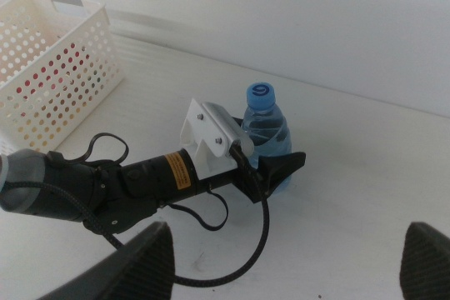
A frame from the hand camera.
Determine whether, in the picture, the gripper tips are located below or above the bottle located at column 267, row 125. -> below
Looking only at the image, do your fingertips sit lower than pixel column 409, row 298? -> no
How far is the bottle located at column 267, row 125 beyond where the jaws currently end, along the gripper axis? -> 31 centimetres
